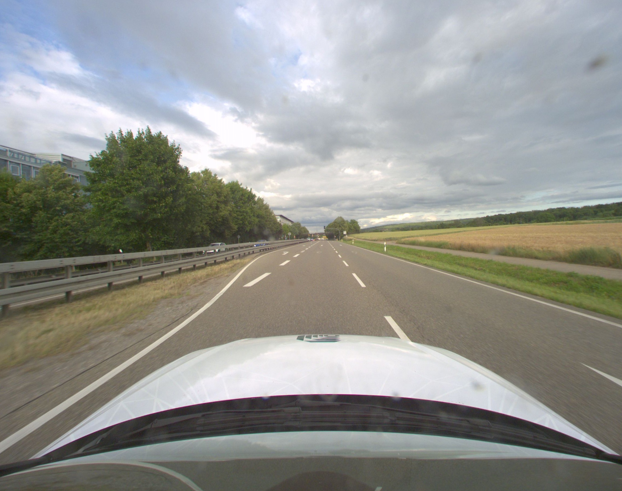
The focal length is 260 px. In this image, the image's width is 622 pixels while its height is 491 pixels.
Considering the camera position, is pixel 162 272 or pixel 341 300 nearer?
pixel 341 300

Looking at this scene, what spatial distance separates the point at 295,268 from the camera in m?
12.9

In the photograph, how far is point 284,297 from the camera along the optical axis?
667 cm

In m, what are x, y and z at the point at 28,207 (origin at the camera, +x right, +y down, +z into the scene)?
(-27.03, -3.58, 25.26)

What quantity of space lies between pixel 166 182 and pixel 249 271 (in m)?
18.7

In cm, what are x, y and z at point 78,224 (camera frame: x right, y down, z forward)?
(-2449, -226, 2775)

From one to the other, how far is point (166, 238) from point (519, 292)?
101ft

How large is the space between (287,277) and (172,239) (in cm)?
2498

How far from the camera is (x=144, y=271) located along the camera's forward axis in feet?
30.7

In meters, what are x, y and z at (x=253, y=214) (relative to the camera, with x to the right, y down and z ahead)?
(-12.74, -6.79, 57.52)

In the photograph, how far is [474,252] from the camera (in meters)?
23.5

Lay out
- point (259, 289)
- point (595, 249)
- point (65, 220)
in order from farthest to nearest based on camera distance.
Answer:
point (65, 220)
point (595, 249)
point (259, 289)

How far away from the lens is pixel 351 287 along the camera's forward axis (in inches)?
310

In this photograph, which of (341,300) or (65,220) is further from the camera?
(65,220)

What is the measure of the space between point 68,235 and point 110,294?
27.4 m

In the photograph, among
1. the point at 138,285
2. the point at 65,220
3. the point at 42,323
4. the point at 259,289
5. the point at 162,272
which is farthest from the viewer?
the point at 65,220

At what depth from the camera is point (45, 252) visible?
86.3 ft

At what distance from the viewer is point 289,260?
57.4ft

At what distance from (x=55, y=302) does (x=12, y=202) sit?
32461 mm

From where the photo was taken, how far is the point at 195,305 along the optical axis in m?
6.32

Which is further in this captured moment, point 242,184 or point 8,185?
point 242,184

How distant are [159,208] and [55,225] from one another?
10774mm

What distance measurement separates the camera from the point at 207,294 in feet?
24.2
